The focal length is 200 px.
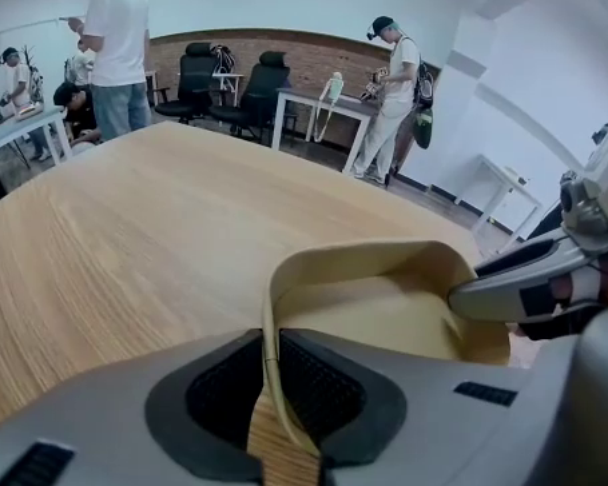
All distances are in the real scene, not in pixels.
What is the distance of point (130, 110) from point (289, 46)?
6.796ft

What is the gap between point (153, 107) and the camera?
2650 mm

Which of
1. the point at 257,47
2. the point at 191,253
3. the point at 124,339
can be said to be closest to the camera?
the point at 124,339

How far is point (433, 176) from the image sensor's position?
7.400ft

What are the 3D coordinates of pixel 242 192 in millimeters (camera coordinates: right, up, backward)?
(-84, 69, -261)

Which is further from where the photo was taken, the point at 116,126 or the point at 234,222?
the point at 116,126

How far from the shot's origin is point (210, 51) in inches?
55.88

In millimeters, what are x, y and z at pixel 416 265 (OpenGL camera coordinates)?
(96, -19, -165)

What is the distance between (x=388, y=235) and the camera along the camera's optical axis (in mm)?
275

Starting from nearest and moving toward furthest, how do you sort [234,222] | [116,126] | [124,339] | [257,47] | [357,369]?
1. [357,369]
2. [124,339]
3. [234,222]
4. [116,126]
5. [257,47]

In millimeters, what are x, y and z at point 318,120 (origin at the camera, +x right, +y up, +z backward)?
(224, 1545, -2311)

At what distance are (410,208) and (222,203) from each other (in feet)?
1.044

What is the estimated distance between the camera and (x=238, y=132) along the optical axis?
5.972 ft

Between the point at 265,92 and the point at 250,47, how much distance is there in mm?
1124

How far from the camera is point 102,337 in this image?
99 mm

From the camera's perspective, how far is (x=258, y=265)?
18.9 centimetres

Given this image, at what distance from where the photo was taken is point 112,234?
15.8 cm

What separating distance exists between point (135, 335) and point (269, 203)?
0.207 metres

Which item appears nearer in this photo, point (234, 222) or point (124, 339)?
point (124, 339)

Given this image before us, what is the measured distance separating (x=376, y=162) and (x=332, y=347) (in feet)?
7.996

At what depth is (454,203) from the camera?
7.901ft

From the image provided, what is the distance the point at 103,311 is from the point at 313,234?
224 mm

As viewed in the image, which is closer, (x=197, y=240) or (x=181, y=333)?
(x=181, y=333)
